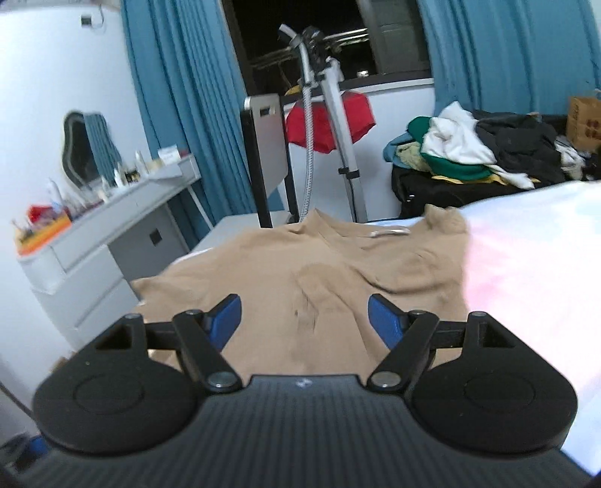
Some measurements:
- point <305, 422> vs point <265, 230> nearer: point <305, 422>
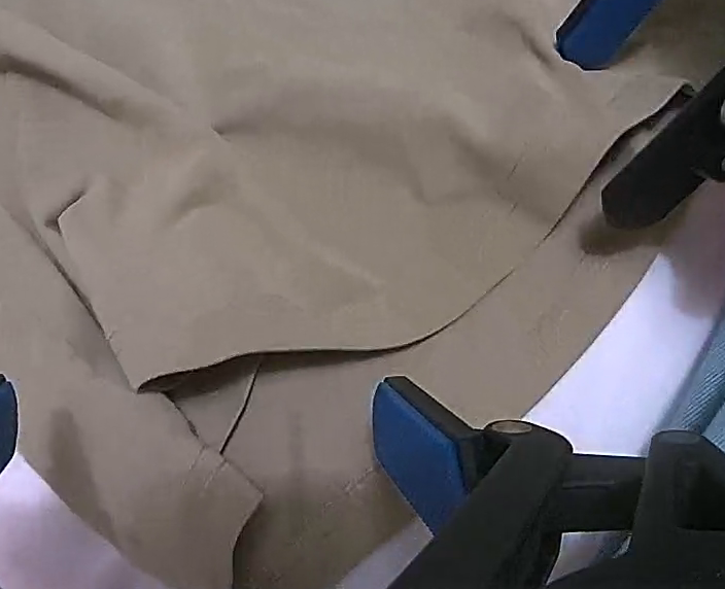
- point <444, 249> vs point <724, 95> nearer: point <724, 95>
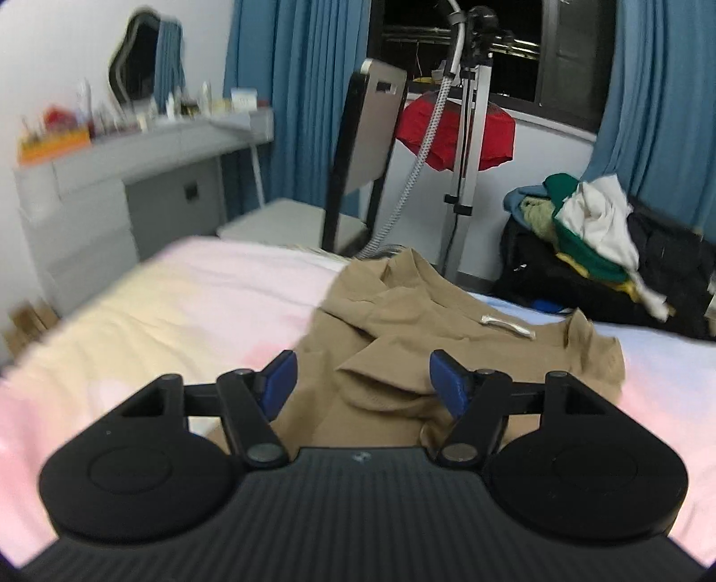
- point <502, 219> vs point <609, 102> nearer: point <609, 102>
